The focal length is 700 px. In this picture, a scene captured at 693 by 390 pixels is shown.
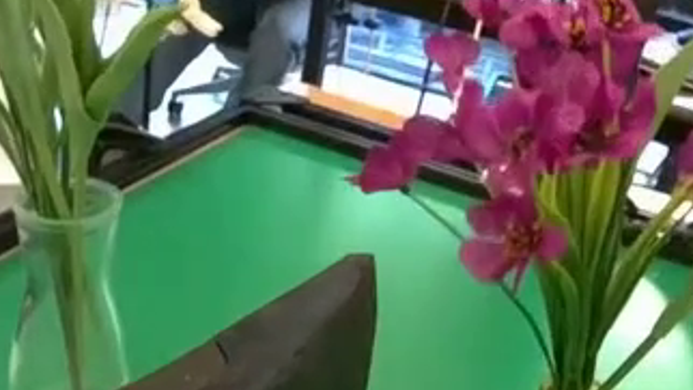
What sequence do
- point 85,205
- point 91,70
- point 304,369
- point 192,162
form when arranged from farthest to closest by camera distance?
1. point 192,162
2. point 85,205
3. point 91,70
4. point 304,369

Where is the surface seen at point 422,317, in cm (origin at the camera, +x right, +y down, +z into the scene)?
(6.1, 9.6, 54.6)

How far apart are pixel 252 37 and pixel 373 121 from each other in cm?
176.8

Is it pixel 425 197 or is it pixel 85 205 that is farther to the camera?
pixel 425 197

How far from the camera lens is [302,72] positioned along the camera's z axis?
8.220 feet

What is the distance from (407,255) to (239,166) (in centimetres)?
20.6

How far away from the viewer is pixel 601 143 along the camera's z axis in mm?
177

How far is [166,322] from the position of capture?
506mm

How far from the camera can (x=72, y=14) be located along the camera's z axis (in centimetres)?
27.4

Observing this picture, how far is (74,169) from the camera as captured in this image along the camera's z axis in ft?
1.065

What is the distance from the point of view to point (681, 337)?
567 millimetres

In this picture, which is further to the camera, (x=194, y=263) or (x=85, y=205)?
(x=194, y=263)

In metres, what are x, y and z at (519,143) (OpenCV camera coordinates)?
(0.047, -0.014, 0.182)

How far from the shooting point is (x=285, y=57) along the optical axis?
2499 millimetres

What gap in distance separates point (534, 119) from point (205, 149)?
1.976 feet

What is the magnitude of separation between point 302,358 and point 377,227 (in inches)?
23.02

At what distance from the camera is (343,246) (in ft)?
2.039

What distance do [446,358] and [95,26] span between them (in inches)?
13.08

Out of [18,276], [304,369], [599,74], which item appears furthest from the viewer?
[18,276]

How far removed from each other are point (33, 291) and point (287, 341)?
0.315m

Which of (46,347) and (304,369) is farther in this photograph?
(46,347)

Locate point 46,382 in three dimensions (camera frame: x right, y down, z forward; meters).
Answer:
(-0.146, 0.093, 0.379)

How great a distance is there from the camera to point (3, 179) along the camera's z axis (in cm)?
238.0
